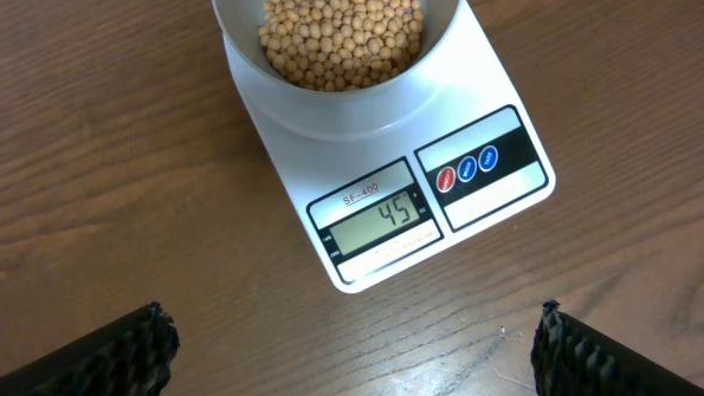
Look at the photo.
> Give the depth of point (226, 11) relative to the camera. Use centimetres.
18.2 cm
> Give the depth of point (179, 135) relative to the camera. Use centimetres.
25.9 cm
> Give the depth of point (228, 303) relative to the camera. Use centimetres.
24.8 cm
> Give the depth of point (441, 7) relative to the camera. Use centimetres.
19.8 cm
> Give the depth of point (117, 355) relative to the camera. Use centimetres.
7.8 cm
